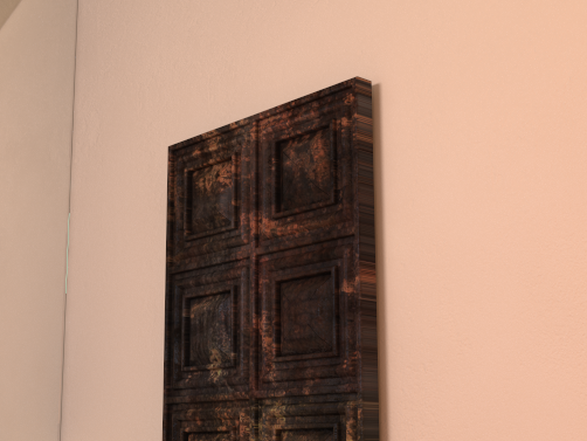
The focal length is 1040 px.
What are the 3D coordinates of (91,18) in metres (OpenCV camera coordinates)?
(-0.61, -0.61, 3.15)

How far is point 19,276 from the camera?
9.40ft

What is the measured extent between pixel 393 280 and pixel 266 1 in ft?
2.78

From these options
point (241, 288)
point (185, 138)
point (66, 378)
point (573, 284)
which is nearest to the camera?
point (573, 284)

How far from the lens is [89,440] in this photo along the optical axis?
276 cm

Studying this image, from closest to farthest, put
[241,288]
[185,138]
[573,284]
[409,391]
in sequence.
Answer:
[573,284] < [409,391] < [241,288] < [185,138]

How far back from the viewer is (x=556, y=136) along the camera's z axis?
187 centimetres

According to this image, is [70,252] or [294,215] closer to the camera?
[294,215]

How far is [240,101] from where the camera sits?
254 centimetres

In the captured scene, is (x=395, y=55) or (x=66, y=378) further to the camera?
(x=66, y=378)

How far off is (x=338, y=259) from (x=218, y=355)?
405 mm

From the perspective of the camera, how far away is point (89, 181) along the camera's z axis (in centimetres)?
298

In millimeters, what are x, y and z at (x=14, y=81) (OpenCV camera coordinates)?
(-809, -403, 3000)

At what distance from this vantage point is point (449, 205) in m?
2.00

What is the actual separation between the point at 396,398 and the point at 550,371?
0.34 metres

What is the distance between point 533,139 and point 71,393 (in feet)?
5.10

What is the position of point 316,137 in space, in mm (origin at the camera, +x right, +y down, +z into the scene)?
(48, -175, 2225)

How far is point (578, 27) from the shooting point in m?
1.88

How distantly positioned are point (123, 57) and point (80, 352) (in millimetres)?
849

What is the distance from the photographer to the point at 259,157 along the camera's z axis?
7.75 feet

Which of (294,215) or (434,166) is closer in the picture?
(434,166)

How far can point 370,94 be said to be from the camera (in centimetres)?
219

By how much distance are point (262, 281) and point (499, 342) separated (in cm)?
60
